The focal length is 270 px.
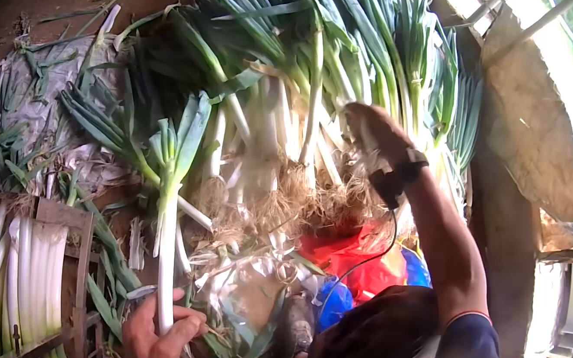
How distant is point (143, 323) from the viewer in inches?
8.67

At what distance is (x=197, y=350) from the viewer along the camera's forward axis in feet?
1.90

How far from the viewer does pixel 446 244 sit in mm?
296

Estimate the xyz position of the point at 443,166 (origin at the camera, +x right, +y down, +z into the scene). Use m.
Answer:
(0.449, -0.049, 0.666)

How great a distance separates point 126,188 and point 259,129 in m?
0.41

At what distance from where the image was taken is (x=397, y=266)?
67.5cm

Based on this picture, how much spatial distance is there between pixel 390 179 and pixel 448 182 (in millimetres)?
378

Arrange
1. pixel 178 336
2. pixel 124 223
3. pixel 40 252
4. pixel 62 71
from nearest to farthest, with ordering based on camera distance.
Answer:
pixel 178 336, pixel 40 252, pixel 124 223, pixel 62 71

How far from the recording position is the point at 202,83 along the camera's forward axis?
670 millimetres

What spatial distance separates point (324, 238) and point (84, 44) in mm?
1172

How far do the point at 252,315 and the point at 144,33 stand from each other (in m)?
1.06

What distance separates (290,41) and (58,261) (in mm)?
753

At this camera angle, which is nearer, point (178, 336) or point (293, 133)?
point (178, 336)

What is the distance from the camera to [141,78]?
71.1cm

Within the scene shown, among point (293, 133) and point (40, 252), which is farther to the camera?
point (293, 133)

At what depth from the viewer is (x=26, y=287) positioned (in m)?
0.27

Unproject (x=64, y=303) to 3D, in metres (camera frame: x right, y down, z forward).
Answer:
(-0.655, 0.353, 0.518)

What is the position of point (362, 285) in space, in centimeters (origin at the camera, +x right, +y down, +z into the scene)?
(22.2, 29.1, 68.6)

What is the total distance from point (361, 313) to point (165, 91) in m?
0.74

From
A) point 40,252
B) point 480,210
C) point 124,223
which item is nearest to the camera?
point 40,252

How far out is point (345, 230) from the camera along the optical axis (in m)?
0.69

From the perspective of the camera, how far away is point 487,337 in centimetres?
18.2
